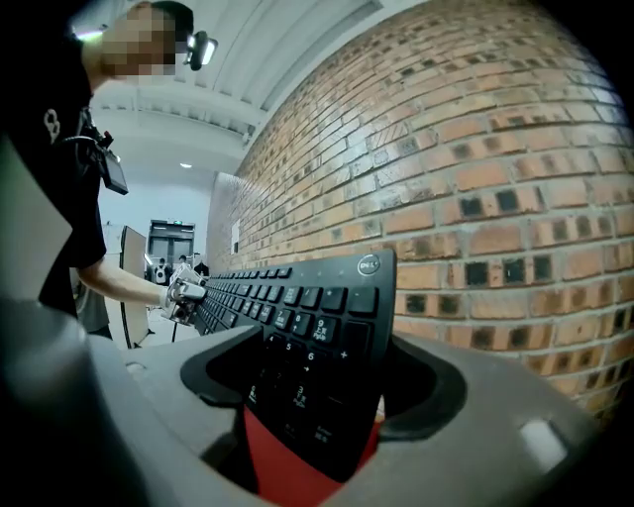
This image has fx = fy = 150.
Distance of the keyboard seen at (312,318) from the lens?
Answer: Around 0.101 metres.
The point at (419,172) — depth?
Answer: Around 0.277 metres.
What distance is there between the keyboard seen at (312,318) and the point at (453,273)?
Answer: Around 0.292 metres.
